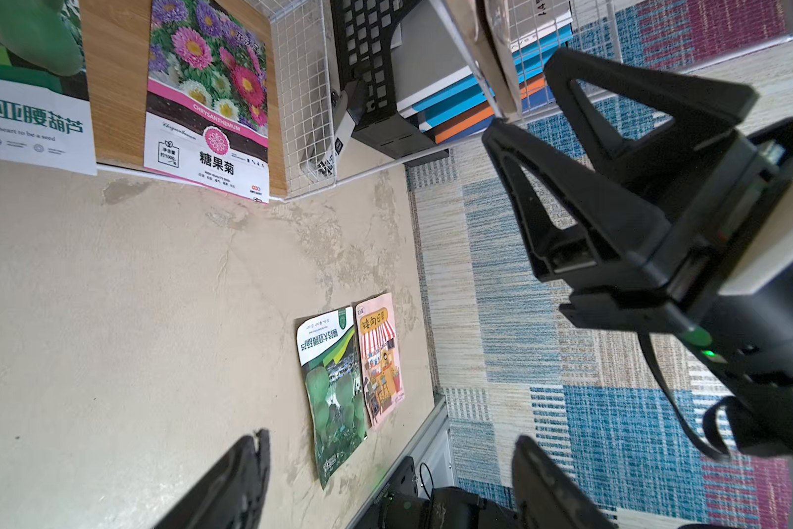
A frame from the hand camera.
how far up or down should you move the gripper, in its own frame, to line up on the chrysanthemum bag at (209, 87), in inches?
up 3.4 inches

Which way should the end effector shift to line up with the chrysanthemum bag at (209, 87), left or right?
left

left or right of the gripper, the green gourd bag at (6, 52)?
left

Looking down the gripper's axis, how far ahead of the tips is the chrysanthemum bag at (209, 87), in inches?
~10.8 inches

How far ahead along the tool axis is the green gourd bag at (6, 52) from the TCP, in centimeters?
~15.2 centimeters

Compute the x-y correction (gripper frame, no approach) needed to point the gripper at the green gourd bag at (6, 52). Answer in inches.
left 8.4 inches; up 4.1 inches

